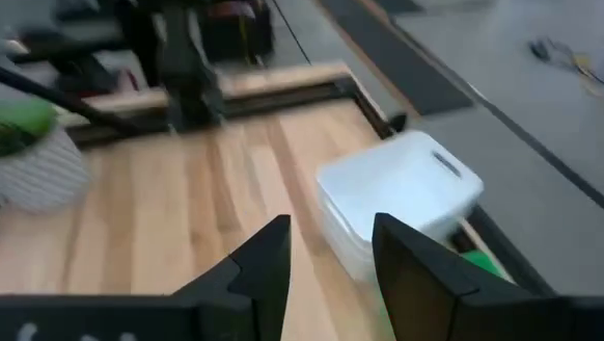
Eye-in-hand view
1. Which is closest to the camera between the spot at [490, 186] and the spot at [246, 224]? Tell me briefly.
the spot at [246, 224]
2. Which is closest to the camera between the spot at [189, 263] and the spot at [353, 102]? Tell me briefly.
the spot at [189, 263]
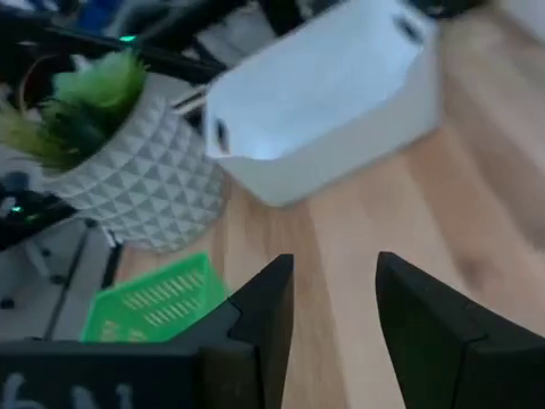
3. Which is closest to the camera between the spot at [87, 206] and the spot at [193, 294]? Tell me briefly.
the spot at [193, 294]
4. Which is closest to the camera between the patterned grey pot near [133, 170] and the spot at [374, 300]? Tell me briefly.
the spot at [374, 300]
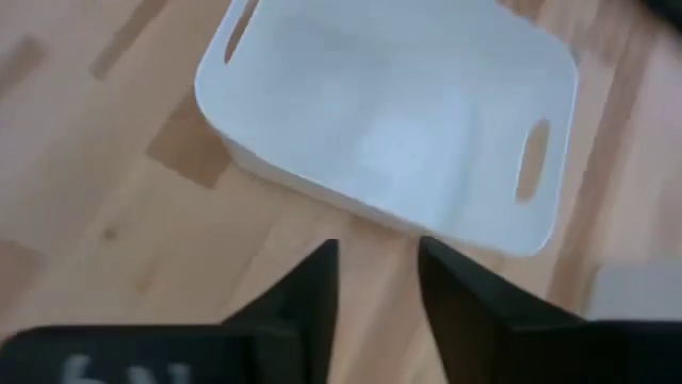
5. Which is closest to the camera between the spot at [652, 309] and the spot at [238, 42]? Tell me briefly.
the spot at [238, 42]
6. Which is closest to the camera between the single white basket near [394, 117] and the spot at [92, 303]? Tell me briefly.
the spot at [92, 303]
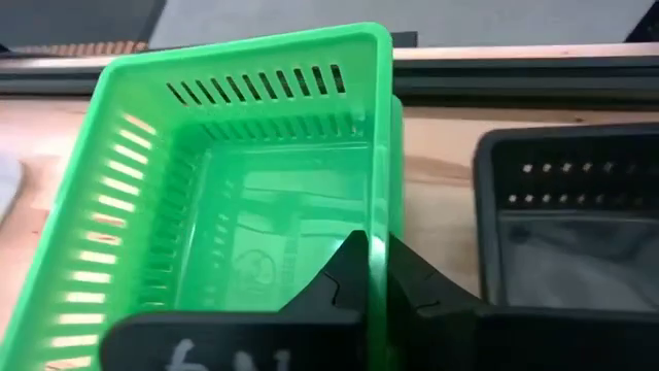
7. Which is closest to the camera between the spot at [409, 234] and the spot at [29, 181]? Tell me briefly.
the spot at [409, 234]
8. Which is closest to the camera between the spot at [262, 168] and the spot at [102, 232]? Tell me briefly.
the spot at [102, 232]
